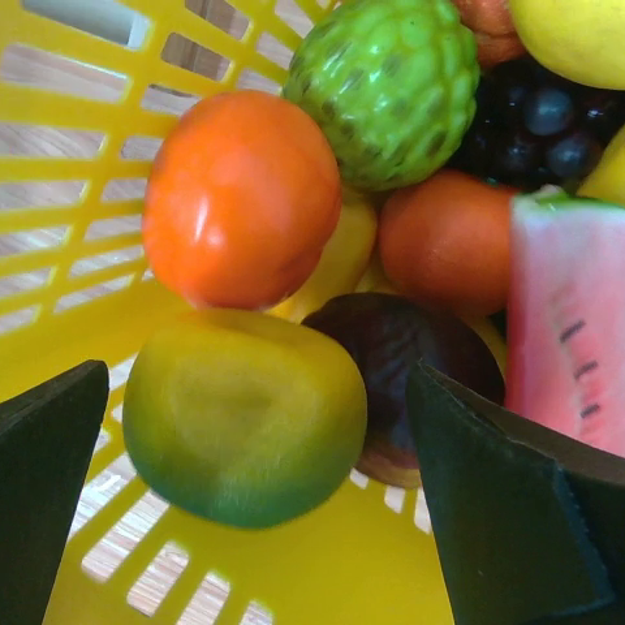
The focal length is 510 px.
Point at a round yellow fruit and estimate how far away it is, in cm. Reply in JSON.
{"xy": [246, 402], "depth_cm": 13.0}
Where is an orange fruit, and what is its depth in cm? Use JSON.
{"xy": [244, 189], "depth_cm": 14.9}
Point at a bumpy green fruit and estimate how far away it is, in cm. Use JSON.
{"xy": [386, 72], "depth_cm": 17.0}
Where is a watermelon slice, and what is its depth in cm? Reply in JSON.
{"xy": [602, 298], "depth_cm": 14.8}
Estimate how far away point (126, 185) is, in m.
0.167
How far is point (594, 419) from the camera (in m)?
0.156
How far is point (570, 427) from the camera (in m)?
0.157
